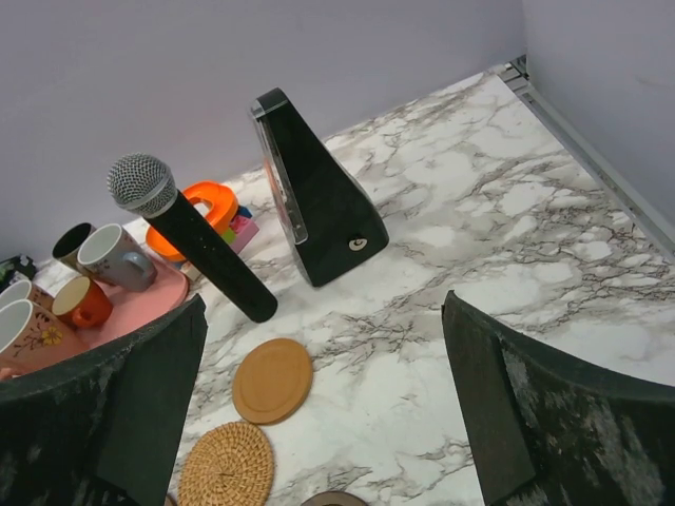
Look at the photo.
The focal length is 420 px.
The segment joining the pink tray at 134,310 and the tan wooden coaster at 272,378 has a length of 271 millimetres.
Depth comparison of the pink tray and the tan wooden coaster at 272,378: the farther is the pink tray.
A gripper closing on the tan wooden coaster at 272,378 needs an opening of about 89 millimetres.
